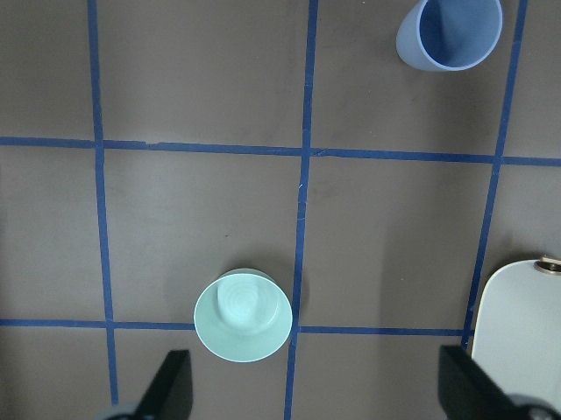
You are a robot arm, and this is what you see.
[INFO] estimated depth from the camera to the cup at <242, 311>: 53.5 cm
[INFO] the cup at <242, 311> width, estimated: 11.4 cm
